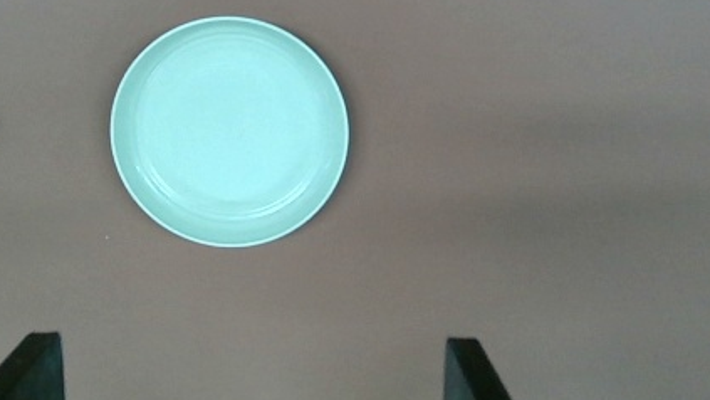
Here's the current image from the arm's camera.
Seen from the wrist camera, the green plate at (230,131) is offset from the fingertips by 4.8 cm to the left.
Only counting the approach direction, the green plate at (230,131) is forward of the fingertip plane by 40.4 cm.
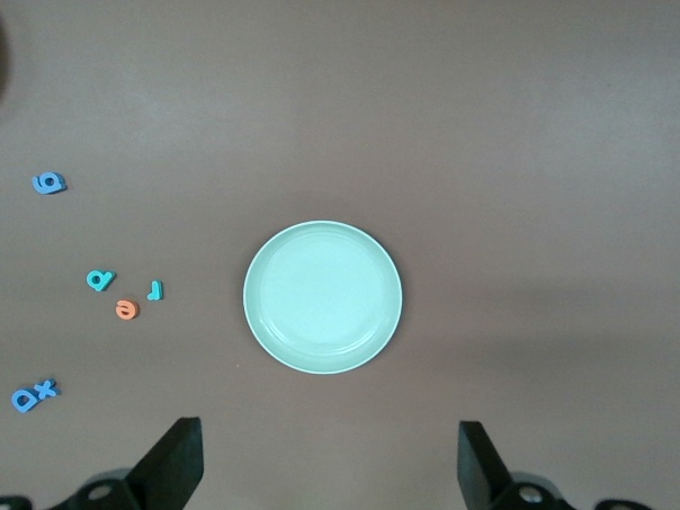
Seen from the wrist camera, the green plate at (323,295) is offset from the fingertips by 3.7 cm to the left.
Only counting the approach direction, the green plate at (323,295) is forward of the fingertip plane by 40.5 cm.
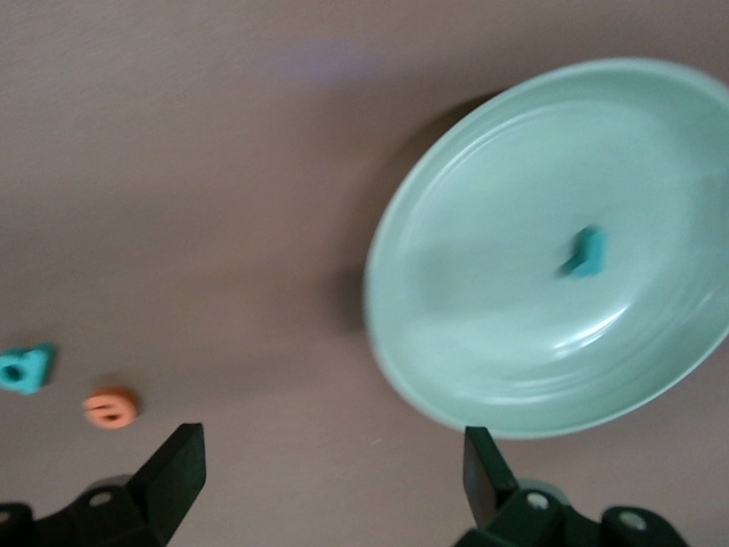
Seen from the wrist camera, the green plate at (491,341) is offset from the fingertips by 8.2 cm to the right.
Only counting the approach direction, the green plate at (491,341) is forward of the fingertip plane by 8.8 cm.
